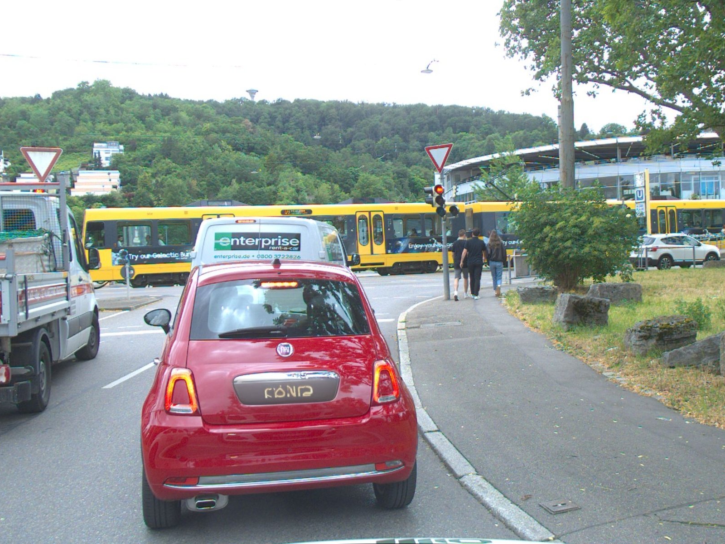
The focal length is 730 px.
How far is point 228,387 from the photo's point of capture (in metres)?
4.02

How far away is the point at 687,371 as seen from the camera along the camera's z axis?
7724mm

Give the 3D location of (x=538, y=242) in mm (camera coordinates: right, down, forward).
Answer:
(4409, -714, 18147)

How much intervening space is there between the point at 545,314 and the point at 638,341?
4204mm

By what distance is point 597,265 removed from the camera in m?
18.6

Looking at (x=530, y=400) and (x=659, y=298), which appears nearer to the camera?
(x=530, y=400)

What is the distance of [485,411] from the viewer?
6745 mm

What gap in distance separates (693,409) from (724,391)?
17.2 inches

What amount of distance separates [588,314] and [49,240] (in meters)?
7.50

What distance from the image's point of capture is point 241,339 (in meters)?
4.43

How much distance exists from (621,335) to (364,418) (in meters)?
6.80

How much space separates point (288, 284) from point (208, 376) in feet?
2.48

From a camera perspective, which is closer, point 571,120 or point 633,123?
point 571,120

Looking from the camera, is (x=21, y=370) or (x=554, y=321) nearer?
(x=21, y=370)

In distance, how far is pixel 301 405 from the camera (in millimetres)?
4039

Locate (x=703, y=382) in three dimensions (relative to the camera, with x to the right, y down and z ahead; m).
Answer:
(3.46, 1.07, 7.28)

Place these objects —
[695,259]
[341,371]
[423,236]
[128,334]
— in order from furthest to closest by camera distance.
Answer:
[423,236], [695,259], [128,334], [341,371]

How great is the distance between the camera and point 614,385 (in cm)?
767

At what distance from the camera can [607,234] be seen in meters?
17.4

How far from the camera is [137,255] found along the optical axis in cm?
3252

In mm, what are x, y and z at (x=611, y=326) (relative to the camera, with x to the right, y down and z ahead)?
(3696, 775, 10717)

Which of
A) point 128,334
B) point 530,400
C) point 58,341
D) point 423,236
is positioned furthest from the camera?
point 423,236

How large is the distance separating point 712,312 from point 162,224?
27728 mm
